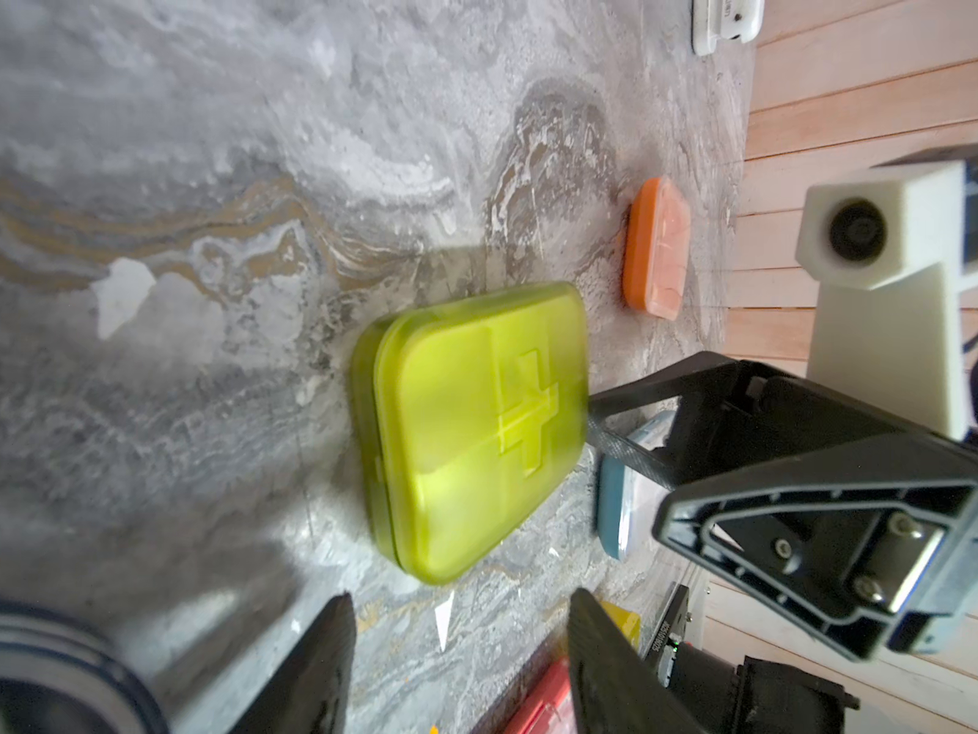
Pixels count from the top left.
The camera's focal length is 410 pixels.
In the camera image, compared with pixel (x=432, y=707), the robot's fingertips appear higher.
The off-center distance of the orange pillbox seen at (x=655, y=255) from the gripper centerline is 11 cm to the right.
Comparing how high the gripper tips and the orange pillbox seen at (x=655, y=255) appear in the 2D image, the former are lower.
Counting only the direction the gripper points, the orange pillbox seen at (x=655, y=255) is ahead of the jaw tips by 16 cm.
